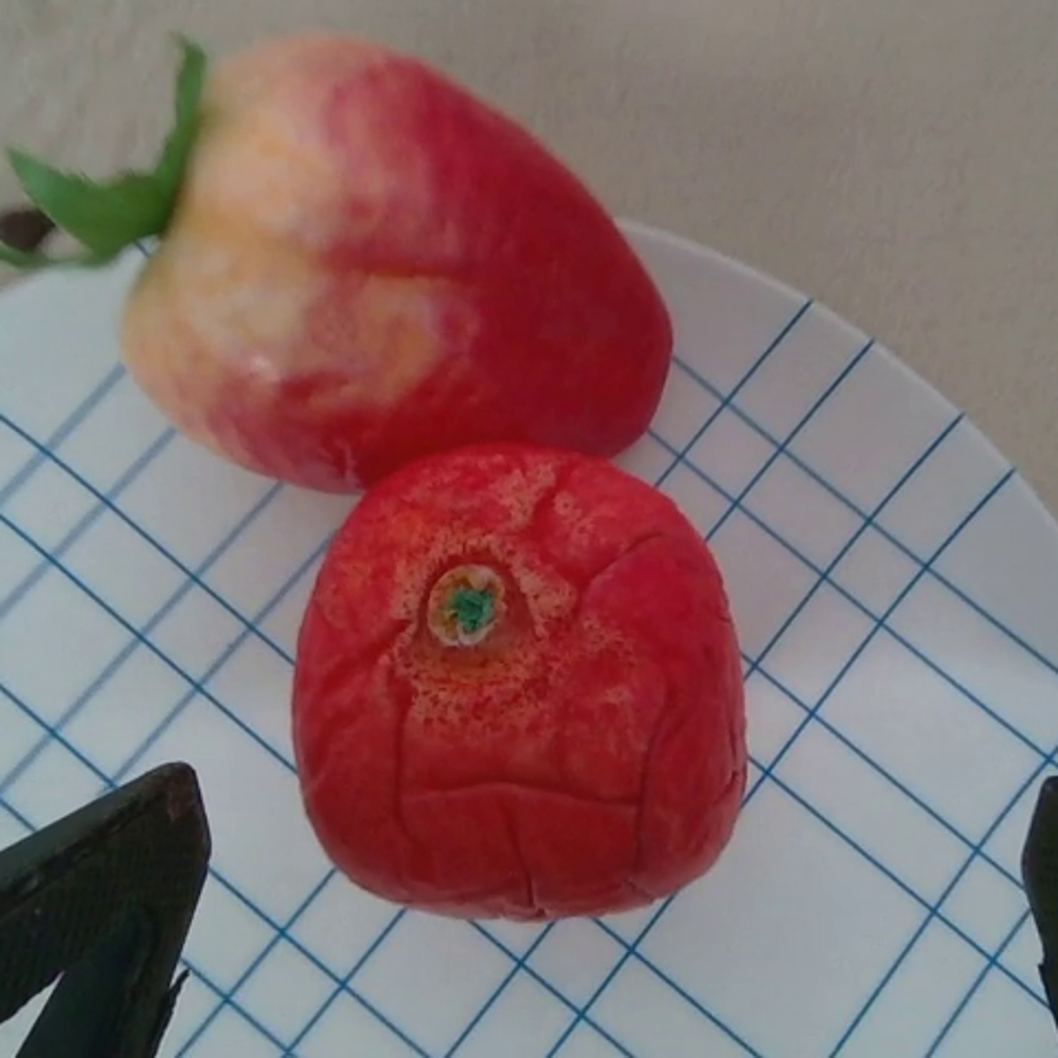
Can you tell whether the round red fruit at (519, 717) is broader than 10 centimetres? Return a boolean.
False
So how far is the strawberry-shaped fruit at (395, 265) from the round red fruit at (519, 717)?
About 5.4 centimetres.
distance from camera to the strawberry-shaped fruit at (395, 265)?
About 10.1 centimetres.
